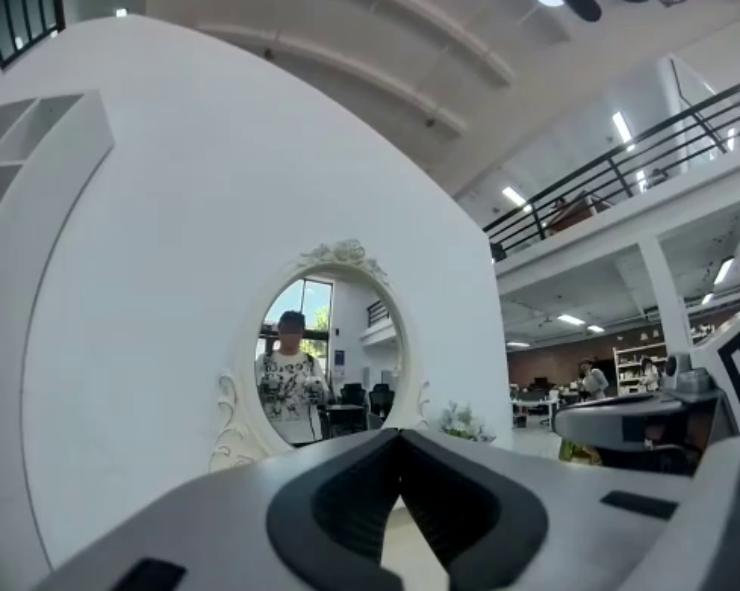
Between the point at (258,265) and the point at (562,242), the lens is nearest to the point at (258,265).
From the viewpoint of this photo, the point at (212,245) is 0.58 m away.
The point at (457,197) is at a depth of 4.31 m.
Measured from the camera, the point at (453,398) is 0.74 m away.
